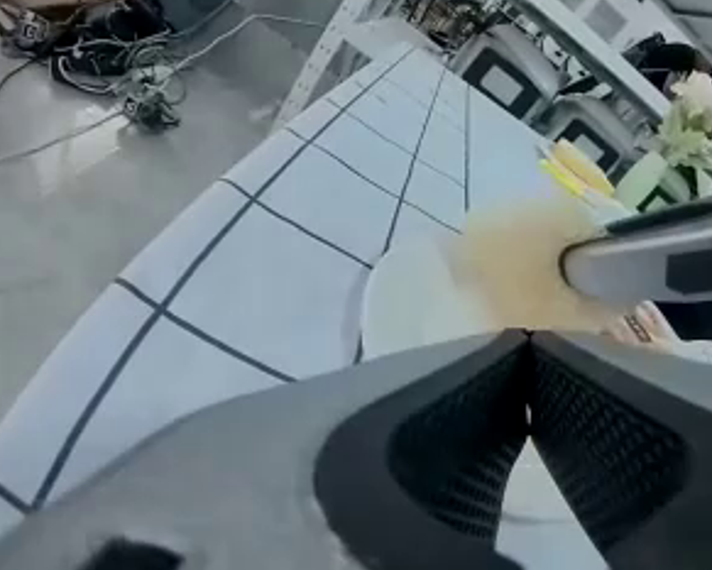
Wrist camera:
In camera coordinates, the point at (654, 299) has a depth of 12.8cm.
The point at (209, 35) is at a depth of 140.6cm.
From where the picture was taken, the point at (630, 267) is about 13.3cm away.
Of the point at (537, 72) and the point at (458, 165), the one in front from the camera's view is the point at (458, 165).
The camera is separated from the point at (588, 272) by 15.2cm.
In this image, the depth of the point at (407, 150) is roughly 28.4cm.
